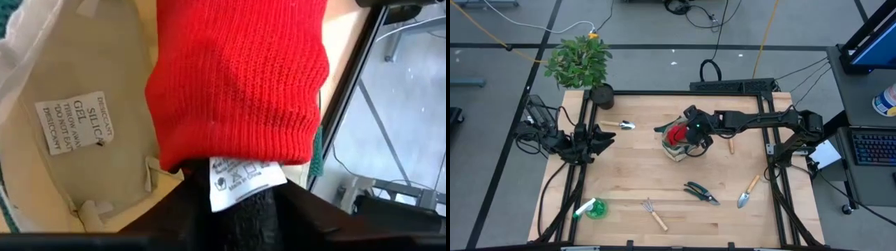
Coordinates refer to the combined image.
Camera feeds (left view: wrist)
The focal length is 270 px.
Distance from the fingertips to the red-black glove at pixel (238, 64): 0.049 m.
